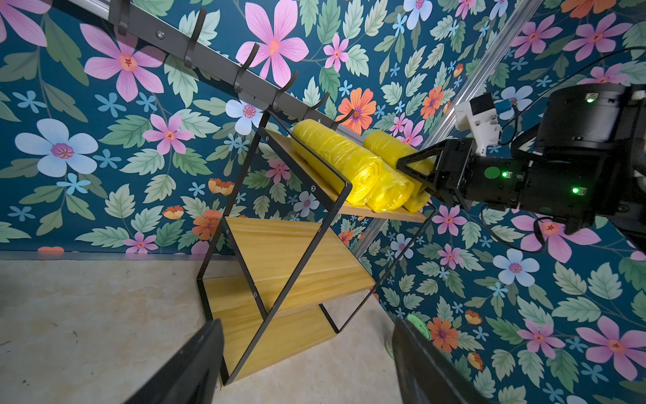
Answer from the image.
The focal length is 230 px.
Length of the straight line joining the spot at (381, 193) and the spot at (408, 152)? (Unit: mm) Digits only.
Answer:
85
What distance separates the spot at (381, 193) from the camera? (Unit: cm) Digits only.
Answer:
28.0
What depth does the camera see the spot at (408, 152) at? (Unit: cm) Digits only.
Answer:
32.0
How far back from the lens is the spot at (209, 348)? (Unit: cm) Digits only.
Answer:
8.1
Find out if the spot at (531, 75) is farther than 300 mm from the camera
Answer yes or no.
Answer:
Yes.
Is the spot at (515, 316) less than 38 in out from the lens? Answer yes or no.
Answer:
Yes.
